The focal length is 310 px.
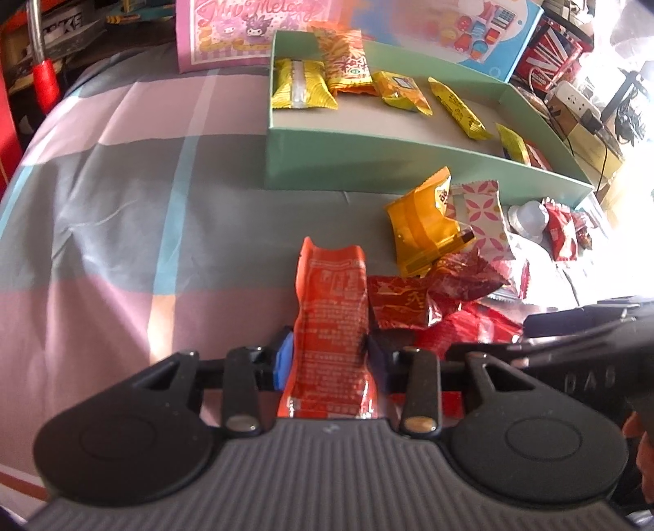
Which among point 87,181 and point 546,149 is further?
point 546,149

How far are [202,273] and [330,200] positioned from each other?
10.9cm

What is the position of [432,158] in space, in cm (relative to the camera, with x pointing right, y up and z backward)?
(7.8, 7.9, -21.3)

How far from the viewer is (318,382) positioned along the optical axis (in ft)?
0.436

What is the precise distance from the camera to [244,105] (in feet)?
0.914

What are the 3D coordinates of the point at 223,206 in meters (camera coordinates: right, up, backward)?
(-0.076, 0.041, -0.208)

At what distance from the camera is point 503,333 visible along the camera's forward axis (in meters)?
0.172

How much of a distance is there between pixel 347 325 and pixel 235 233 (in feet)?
0.337

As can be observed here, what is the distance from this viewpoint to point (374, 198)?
0.239 meters

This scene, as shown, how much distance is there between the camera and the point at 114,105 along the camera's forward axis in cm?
25.5

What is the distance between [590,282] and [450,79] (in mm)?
343

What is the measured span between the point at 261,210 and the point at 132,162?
0.134 meters

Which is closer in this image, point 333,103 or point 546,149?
point 333,103

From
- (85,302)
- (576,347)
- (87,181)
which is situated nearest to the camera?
(576,347)

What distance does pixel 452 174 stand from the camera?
0.754ft

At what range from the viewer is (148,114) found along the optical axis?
252mm

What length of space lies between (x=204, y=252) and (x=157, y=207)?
2.29 inches

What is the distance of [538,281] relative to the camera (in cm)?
21.2

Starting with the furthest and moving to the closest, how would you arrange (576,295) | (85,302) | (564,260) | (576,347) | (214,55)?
(214,55), (564,260), (576,295), (85,302), (576,347)

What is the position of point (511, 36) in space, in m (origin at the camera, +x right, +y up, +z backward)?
(0.324, 0.402, -0.354)

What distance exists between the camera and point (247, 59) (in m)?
0.327

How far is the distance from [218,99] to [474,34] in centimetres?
44.1

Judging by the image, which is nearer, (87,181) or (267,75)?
(87,181)
